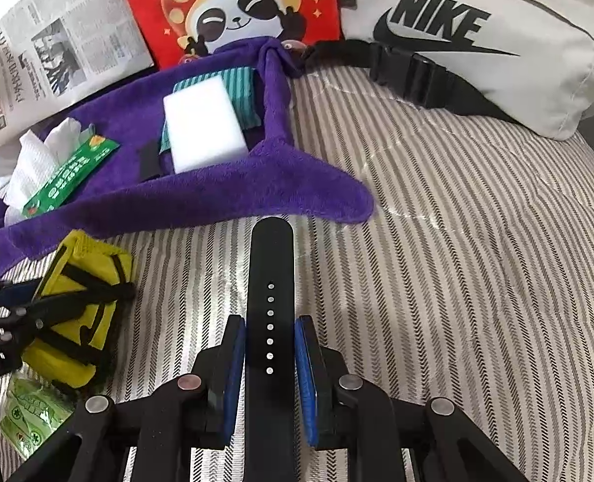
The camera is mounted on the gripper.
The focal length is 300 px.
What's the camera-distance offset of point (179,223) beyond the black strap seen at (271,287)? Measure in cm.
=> Roughly 6.4cm farther from the camera.
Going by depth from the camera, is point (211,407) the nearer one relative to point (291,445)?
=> yes
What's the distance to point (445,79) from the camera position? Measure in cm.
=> It's about 21.1cm away.
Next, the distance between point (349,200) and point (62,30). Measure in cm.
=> They're about 39.9cm apart.
